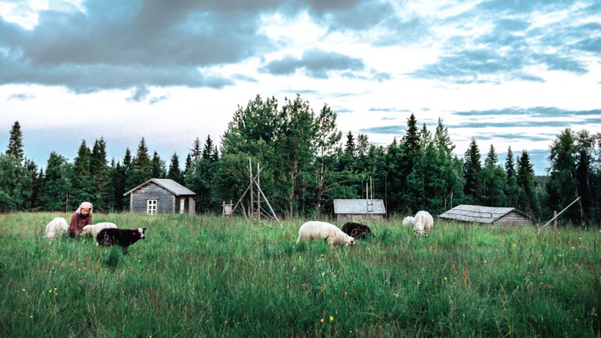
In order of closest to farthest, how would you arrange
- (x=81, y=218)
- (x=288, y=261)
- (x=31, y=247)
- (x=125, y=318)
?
(x=125, y=318)
(x=288, y=261)
(x=31, y=247)
(x=81, y=218)

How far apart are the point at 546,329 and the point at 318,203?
129 feet

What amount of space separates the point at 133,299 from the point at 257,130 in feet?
136

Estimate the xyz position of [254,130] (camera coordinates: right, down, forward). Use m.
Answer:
(-5.93, -4.97, 45.47)

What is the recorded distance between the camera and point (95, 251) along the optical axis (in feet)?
26.6

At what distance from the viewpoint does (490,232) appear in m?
12.2

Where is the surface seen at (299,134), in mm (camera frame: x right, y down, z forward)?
(-105, -4231, 43156)

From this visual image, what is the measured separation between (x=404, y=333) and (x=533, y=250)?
6.12 metres

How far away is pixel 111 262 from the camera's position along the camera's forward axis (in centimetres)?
696

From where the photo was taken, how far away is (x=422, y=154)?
48.4m

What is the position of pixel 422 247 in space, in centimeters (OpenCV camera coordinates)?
(298, 193, 864)

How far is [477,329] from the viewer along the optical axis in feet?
13.0

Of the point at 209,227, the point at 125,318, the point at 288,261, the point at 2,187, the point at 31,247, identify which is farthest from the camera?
the point at 2,187

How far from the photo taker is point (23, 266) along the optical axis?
6191 millimetres

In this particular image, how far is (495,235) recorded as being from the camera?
38.2ft

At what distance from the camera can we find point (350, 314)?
13.1 feet

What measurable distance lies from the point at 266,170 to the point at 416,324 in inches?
1380

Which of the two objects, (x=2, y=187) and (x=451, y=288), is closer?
(x=451, y=288)

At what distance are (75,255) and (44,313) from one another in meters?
3.67

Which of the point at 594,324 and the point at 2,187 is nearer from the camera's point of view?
the point at 594,324

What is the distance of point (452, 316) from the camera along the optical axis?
396 cm

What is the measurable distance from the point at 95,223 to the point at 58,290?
42.0 feet

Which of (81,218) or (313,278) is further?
(81,218)
